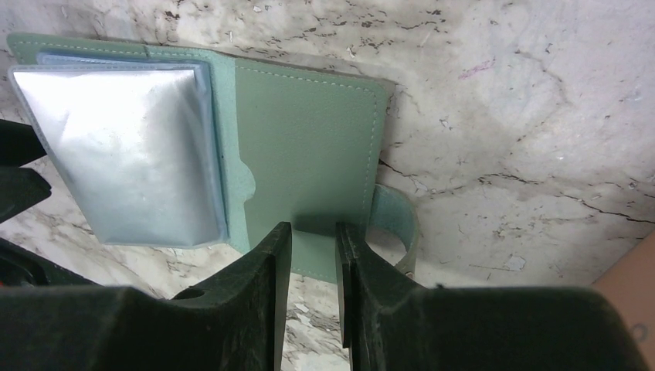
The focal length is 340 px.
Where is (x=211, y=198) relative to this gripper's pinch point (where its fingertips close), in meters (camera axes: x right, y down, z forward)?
(-0.052, -0.013, 0.017)

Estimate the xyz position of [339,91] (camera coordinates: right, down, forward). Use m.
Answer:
(0.003, -0.034, 0.120)

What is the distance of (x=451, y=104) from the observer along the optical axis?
0.11 m

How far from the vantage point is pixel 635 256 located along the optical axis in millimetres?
110

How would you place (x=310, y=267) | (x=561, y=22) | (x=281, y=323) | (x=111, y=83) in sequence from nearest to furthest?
(x=561, y=22) < (x=281, y=323) < (x=111, y=83) < (x=310, y=267)

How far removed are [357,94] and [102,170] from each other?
0.12 meters

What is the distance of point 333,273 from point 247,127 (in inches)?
3.17

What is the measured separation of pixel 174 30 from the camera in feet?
0.45

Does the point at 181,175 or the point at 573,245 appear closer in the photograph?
the point at 573,245

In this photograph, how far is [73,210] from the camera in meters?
0.24

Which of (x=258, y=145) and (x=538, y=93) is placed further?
(x=258, y=145)

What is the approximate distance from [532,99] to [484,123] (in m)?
0.01

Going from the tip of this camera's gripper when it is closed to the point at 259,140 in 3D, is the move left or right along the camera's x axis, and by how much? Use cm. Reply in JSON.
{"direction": "left", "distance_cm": 2.3}

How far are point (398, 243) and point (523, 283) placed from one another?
0.171ft

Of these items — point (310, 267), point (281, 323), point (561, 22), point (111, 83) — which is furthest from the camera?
point (310, 267)

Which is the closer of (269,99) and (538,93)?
(538,93)

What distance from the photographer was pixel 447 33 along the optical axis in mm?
102

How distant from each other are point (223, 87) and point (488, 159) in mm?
106

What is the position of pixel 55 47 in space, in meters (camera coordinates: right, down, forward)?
(-0.115, -0.059, 0.139)

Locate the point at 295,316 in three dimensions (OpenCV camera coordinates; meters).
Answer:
(-0.021, 0.078, 0.203)

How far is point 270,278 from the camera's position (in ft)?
0.30

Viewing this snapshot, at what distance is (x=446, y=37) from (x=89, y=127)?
0.484 feet

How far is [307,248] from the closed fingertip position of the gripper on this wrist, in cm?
1.6

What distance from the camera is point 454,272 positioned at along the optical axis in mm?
145

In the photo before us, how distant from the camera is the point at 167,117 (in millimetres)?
141

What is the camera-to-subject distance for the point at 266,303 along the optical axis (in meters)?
0.09

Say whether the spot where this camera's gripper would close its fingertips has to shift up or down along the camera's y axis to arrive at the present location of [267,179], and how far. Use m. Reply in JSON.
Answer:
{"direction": "up", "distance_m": 0.022}
